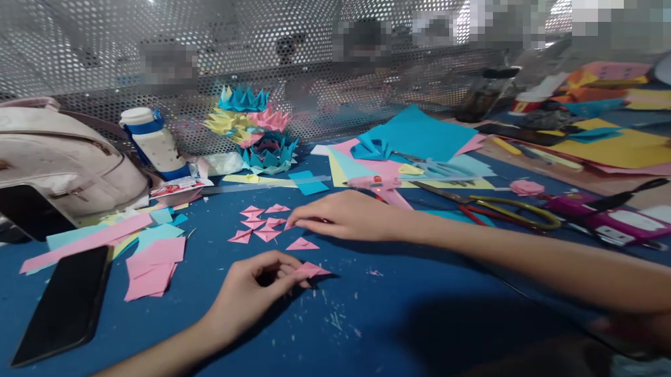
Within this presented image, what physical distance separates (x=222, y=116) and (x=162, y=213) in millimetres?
290

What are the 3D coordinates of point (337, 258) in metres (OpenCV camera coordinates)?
(-0.001, 0.135, 0.335)

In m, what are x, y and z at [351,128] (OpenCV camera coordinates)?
(0.049, -0.263, 0.714)

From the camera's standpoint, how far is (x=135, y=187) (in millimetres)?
348

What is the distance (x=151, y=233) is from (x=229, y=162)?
0.270 metres

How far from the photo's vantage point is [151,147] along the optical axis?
331mm

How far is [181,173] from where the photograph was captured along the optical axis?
42.6 cm

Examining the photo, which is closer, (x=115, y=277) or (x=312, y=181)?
(x=115, y=277)

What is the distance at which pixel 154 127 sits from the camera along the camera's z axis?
31.9 cm

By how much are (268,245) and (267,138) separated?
1.096 ft

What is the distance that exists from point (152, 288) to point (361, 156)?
540mm

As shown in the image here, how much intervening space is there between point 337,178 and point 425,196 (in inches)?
6.51

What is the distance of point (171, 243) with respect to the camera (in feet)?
0.960

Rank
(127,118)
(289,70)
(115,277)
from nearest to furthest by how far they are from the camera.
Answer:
(115,277) → (127,118) → (289,70)

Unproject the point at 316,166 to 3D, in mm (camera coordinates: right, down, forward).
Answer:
(-50, -75, 531)

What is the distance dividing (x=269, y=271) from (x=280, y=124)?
37.3 centimetres

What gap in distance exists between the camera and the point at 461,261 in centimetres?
37.0

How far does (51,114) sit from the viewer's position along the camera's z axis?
195mm

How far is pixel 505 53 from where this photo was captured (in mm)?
702

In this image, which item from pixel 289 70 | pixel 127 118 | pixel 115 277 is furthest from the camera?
pixel 289 70

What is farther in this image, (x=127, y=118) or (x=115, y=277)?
(x=127, y=118)

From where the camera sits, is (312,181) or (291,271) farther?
(312,181)

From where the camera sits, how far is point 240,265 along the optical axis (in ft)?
0.736
